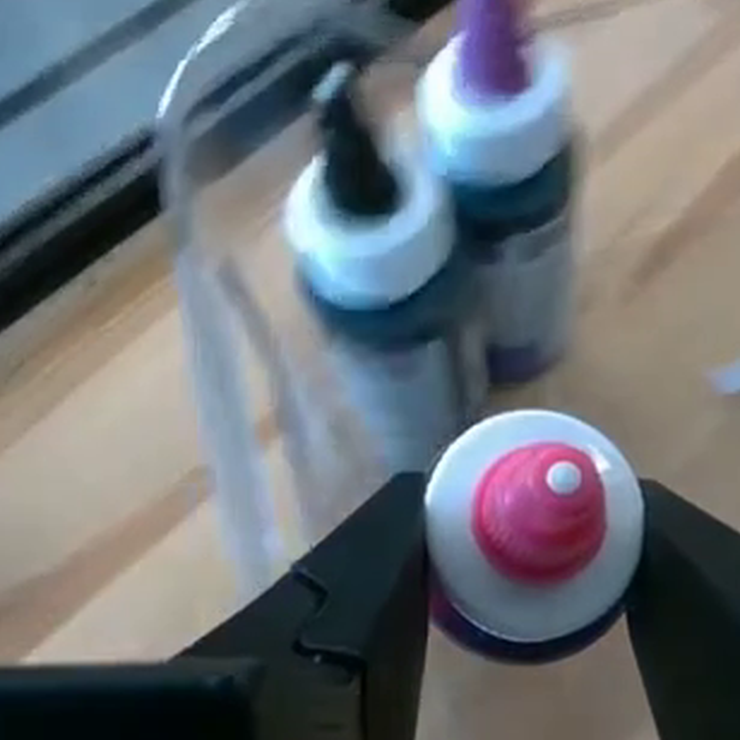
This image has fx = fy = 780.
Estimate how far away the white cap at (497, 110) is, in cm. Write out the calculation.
Actual span: about 2.8 cm
Opposite edges: (419, 110), (568, 110)
Span in pixels = 568 - 419 = 149 px
Distance from the camera = focal length * actual span / span in pixels = 780 * 2.8 / 149 = 14.7 cm
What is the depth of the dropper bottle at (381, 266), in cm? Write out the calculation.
Actual span: about 3.0 cm
Opposite edges: (305, 292), (456, 242)
Span in pixels = sqrt((456 - 305)^2 + (292 - 242)^2) = 159 px
Distance from the camera = focal length * actual span / span in pixels = 780 * 3.0 / 159 = 14.7 cm
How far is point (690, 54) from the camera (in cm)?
28.2
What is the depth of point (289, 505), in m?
0.217
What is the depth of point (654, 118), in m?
0.269
